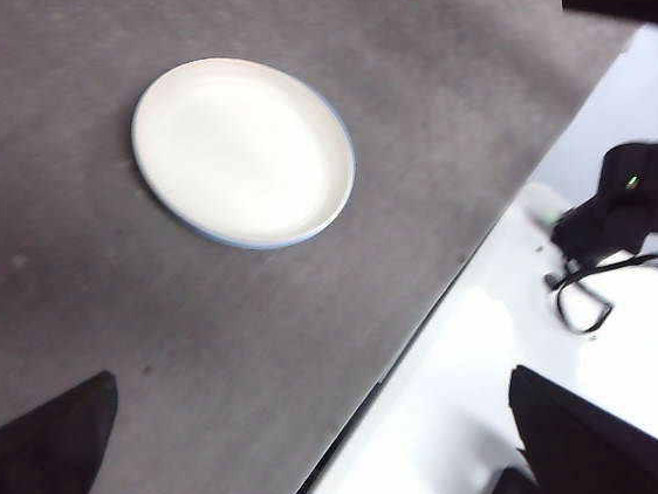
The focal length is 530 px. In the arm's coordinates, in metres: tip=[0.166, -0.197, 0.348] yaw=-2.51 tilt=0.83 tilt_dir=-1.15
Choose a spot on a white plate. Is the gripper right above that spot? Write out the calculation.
White plate: pixel (242, 150)
Where the gripper would land: (224, 474)
Offset right in the image ≈ -0.005 m (measured in the arm's xy plane; from this camera angle, the point appears right of the landing spot)
Offset up in the image ≈ 0.288 m
Image right, in the arm's axes = (cos(yaw), sin(yaw)) = (cos(-2.51), sin(-2.51)) = (-0.807, -0.590)
Image up, in the arm's axes = (-sin(yaw), cos(yaw)) = (0.590, -0.807)
Move = offset right * image right + offset up * image up = -0.005 * (-0.807, -0.590) + 0.288 * (0.590, -0.807) = (0.174, -0.229) m
Goal = tip + move = (0.166, -0.197) + (0.174, -0.229) = (0.340, -0.426) m
Length of the move = sqrt(0.174^2 + (-0.229)^2) = 0.288 m
Lined up (within 0.02 m)? 0.288 >= 0.02, so no
